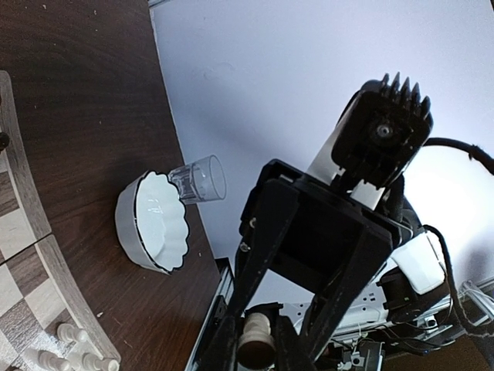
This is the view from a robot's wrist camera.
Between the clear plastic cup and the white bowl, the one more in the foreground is the white bowl.
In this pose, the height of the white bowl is 4.5 centimeters.
